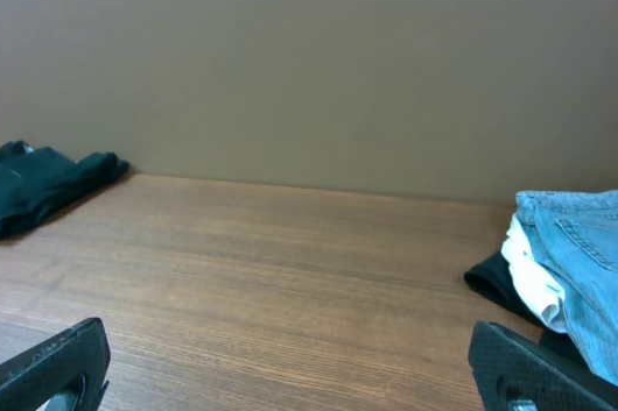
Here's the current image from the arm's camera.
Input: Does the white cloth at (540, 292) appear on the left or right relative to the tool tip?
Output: Right.
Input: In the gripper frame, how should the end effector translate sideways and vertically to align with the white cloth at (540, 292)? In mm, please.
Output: Right by 231 millimeters and down by 159 millimeters.
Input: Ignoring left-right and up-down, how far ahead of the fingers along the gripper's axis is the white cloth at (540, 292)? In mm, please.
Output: 220 millimeters.
